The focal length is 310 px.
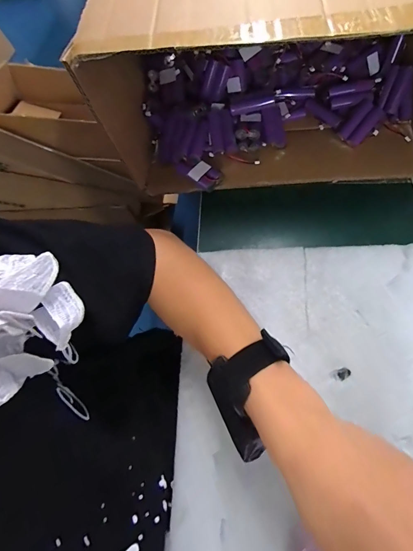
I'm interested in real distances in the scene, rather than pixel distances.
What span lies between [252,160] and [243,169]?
18 mm

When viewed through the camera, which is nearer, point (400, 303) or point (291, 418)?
point (291, 418)

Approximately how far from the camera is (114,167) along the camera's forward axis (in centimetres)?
75.9

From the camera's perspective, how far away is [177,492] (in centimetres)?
32.4

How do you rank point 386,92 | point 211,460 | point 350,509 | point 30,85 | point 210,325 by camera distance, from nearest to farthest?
point 350,509 → point 210,325 → point 211,460 → point 386,92 → point 30,85

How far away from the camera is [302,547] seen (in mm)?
281

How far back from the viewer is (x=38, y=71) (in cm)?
73.0

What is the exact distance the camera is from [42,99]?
2.615 feet

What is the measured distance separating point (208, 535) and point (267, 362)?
16.3 centimetres

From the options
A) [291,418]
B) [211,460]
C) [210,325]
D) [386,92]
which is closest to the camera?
[291,418]

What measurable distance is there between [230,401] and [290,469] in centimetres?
5.8

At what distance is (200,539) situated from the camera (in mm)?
310

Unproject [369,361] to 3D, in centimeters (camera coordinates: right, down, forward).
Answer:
(16.9, 8.3, 32.5)

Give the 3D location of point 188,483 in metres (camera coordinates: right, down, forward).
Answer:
(-0.011, 0.175, 0.324)

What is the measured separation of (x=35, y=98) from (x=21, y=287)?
2.778ft

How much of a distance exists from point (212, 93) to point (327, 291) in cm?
34.1

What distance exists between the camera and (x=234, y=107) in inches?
16.06

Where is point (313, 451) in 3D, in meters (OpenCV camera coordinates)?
(0.069, 0.105, 0.214)

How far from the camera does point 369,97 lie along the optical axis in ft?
1.293

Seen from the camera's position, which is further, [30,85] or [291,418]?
[30,85]

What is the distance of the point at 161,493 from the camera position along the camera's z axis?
308 mm

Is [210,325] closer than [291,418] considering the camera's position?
No

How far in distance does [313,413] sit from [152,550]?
0.162 metres
